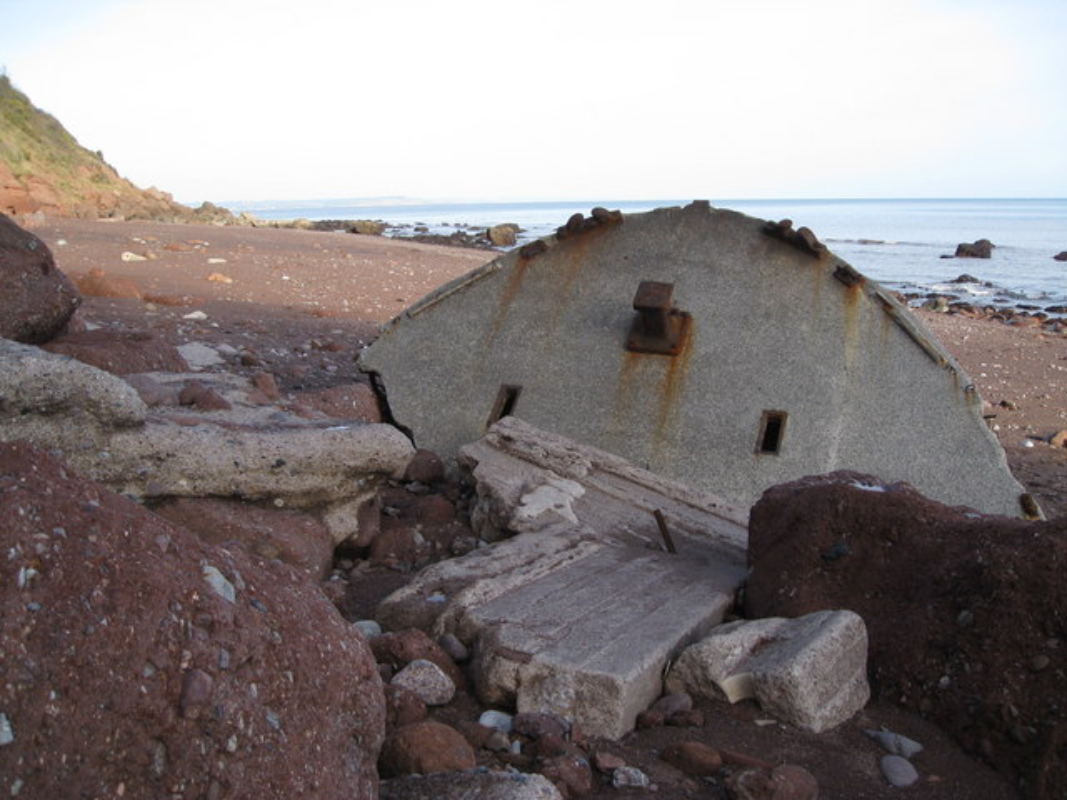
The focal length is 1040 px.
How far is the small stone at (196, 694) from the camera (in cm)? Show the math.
Endpoints: (201, 669), (191, 720)
True size ≈ 8.1 cm
Size in pixels = √((201 - 191)² + (720 - 669)²) = 52 px
Distance from the camera = focal length × true size / size in pixels = 1040 × 8.1 / 52 = 162.0 cm
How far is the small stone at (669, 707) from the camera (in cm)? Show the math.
Endpoints: (649, 711), (692, 698)
True size ≈ 11.0 cm
Size in pixels = √((692 - 649)² + (711 - 698)²) = 45 px
Distance from the camera = focal length × true size / size in pixels = 1040 × 11.0 / 45 = 254.2 cm
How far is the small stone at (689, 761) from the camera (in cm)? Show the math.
Endpoints: (664, 751), (722, 764)
True size ≈ 13.6 cm
Size in pixels = √((722 - 664)² + (764 - 751)²) = 59 px
Distance from the camera = focal length × true size / size in pixels = 1040 × 13.6 / 59 = 239.7 cm
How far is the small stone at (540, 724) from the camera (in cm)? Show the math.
Endpoints: (513, 725), (567, 726)
True size ≈ 12.7 cm
Size in pixels = √((567 - 513)² + (726 - 725)²) = 54 px
Distance from the camera = focal length × true size / size in pixels = 1040 × 12.7 / 54 = 244.6 cm
